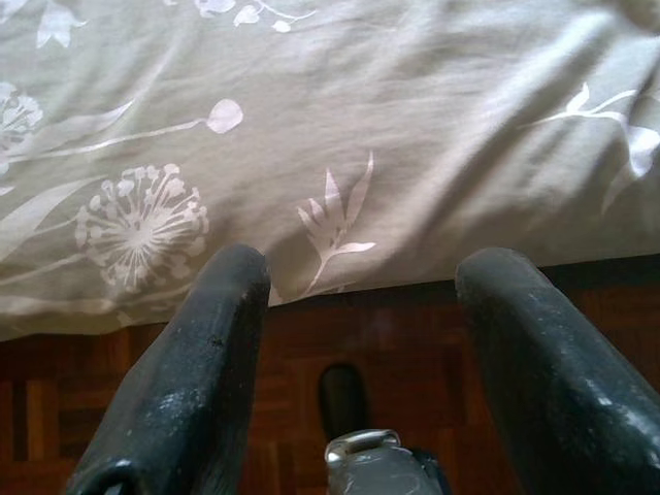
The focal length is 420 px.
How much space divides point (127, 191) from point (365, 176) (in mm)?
134

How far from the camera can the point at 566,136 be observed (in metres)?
0.22

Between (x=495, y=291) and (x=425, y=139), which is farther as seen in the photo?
(x=425, y=139)

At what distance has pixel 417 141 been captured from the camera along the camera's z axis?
22.3 cm

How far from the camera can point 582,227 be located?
9.13 inches

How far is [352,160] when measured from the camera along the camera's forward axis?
0.740ft

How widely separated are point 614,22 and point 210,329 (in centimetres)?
26.7

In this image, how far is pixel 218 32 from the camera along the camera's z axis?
0.23 m

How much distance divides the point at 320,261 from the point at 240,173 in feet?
0.22

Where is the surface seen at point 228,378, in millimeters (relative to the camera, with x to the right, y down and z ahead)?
(-16, 21, 64)

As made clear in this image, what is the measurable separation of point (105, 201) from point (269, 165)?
0.10 meters

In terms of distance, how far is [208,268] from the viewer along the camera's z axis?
8.8 cm

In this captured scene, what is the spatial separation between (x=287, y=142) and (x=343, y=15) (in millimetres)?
78

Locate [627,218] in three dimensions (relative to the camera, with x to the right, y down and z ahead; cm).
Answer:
(16.6, -1.6, 23.0)

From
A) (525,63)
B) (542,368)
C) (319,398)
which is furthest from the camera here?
(319,398)

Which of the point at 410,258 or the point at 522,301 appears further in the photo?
the point at 410,258

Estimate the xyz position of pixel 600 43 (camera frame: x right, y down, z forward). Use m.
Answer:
(0.143, -0.109, 0.219)

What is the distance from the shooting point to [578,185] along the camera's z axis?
21.9 cm

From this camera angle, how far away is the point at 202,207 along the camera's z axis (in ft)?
0.76

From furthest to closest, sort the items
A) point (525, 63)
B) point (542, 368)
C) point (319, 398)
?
point (319, 398)
point (525, 63)
point (542, 368)

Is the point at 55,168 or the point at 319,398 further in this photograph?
the point at 319,398

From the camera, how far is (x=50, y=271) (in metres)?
0.24
